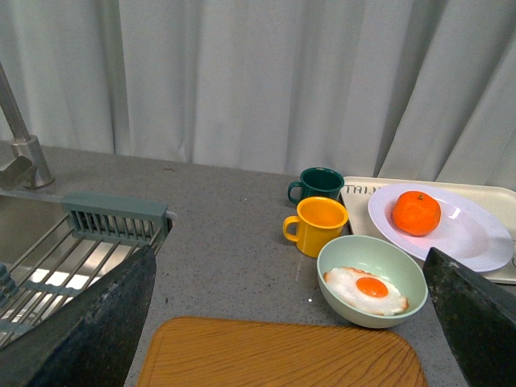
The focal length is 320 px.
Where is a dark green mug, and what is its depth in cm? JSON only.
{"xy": [319, 181], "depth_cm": 58.7}
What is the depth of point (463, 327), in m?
0.083
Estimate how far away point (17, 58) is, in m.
0.641
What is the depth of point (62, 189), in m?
0.623
